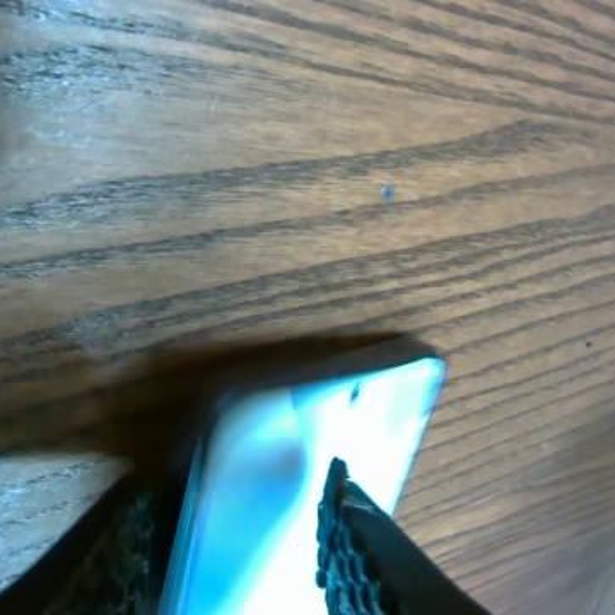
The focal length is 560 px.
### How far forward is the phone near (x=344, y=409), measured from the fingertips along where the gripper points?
Close to 1.8 centimetres.

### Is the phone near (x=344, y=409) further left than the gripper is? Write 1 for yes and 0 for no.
0

